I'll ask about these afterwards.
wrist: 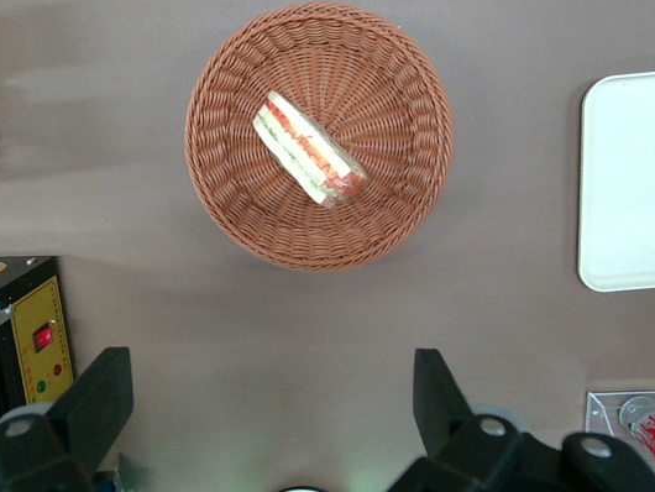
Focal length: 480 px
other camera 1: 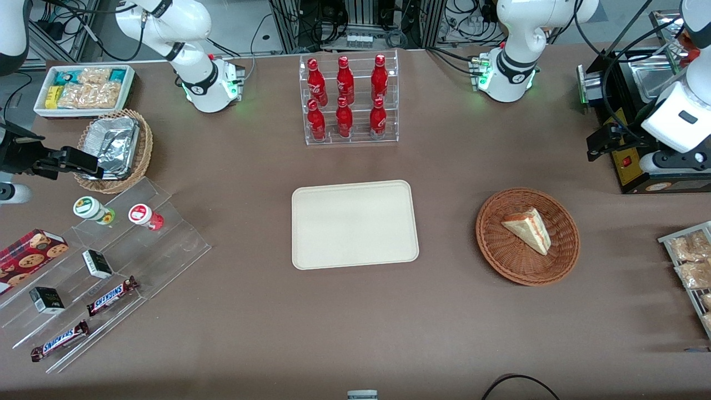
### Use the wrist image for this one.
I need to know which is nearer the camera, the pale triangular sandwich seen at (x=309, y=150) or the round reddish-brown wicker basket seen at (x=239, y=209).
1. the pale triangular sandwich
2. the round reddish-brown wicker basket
1.

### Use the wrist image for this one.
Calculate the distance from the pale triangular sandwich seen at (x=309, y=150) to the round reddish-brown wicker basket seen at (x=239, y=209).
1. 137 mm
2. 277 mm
1.

